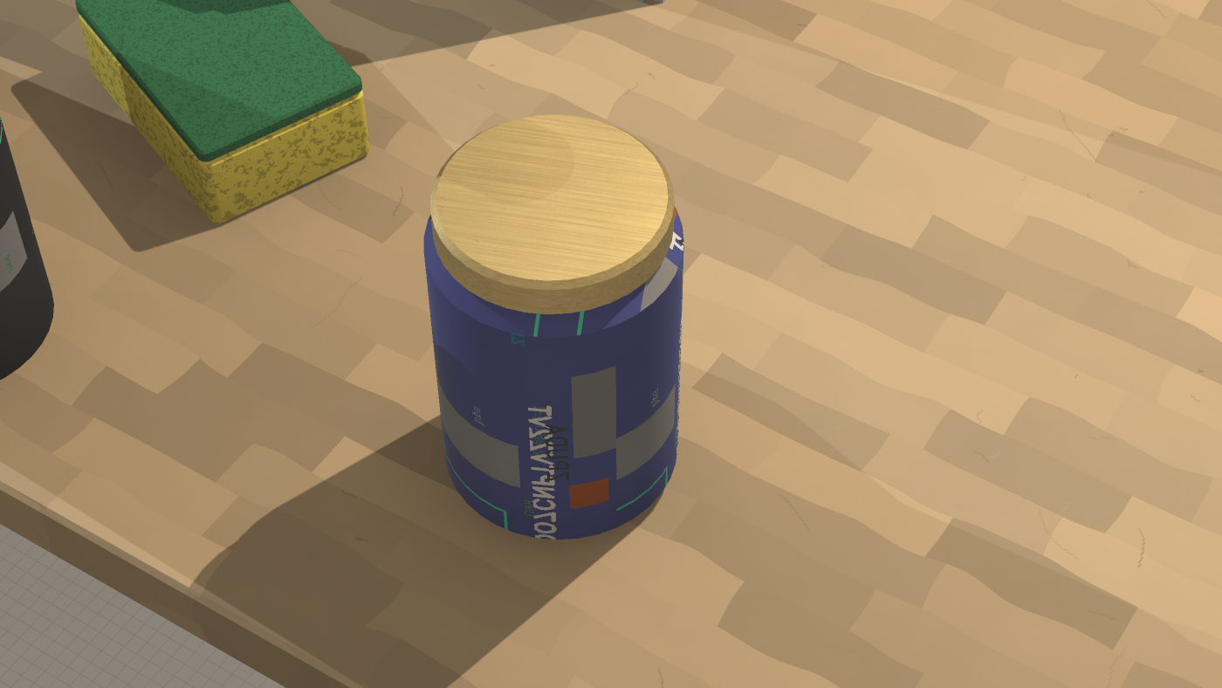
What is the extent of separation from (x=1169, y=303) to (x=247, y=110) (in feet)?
1.171

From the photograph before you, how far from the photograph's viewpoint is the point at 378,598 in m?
0.746

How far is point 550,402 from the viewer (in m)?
0.697

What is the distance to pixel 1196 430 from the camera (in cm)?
79.1

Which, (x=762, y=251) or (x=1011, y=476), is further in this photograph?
(x=762, y=251)

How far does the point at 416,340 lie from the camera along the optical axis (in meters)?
0.820

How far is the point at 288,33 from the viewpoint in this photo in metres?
0.871

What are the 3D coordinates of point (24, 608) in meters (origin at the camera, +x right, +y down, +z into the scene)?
(-0.407, 0.184, 1.531)

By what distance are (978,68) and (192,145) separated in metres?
0.324

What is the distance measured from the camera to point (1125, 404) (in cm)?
79.9

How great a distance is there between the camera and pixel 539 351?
67.9 centimetres

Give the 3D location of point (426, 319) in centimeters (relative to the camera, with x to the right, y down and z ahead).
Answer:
(-6.9, -0.9, 82.7)

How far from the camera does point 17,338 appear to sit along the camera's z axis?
80.4 centimetres

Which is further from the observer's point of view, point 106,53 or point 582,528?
point 106,53

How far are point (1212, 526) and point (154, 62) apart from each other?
43.4cm

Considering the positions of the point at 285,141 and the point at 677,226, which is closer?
the point at 677,226

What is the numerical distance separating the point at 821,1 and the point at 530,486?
310 mm
